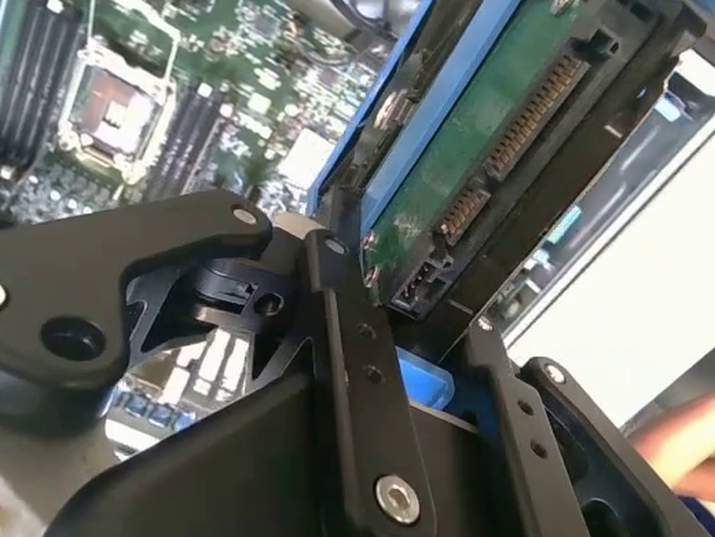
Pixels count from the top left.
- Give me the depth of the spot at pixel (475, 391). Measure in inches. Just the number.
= 4.2
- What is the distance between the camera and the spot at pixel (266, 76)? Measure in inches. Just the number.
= 16.6
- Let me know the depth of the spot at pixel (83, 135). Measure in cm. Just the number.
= 45.1
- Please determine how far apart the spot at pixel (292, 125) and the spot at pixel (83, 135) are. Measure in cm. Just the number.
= 17.6
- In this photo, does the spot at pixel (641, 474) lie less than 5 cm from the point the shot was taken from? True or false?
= false
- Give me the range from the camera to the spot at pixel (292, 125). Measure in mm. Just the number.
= 442
